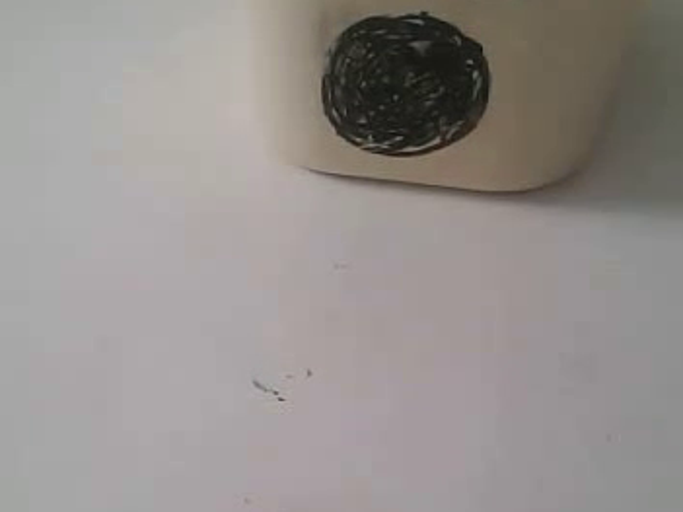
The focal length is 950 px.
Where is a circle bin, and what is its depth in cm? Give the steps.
Position in the image: (390, 76)
Edges: (253, 53), (623, 53)
Apparent size = 623 - 253 = 370 px
True size ≈ 14.9 cm
Distance from the camera = focal length · true size / apparent size = 950 · 14.9 / 370 = 38.3 cm
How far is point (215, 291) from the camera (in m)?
0.37
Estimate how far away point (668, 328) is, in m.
0.36
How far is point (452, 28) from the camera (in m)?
0.36
